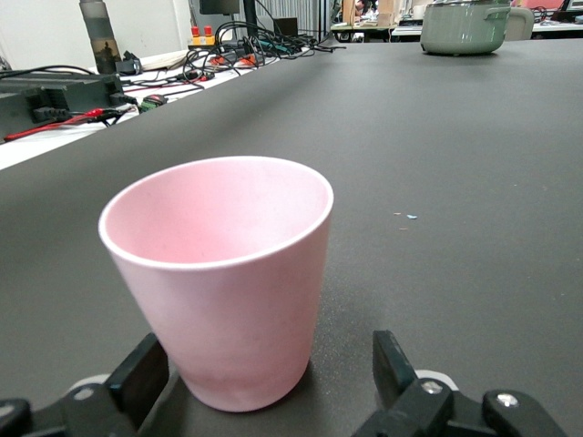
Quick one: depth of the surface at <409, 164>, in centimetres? It's about 34.8 centimeters away.
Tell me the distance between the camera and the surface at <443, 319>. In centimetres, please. Approximately 17.4 centimeters.
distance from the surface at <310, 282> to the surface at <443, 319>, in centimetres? About 9.7 centimeters.
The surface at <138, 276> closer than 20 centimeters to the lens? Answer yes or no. yes
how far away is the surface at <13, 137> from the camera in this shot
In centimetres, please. Roughly 50.6 centimeters from the viewpoint.
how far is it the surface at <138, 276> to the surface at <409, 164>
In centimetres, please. Around 30.6 centimeters, point to point.
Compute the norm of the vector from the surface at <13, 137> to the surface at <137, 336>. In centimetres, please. About 50.0 centimeters apart.
